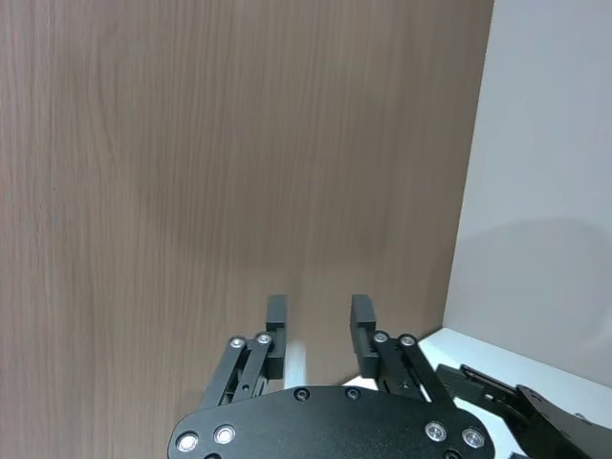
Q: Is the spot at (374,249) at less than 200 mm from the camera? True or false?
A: False.
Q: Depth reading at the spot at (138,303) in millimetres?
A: 289
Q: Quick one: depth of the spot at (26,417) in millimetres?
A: 248
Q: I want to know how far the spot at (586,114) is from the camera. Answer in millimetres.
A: 611
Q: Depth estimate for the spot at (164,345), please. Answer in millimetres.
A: 313
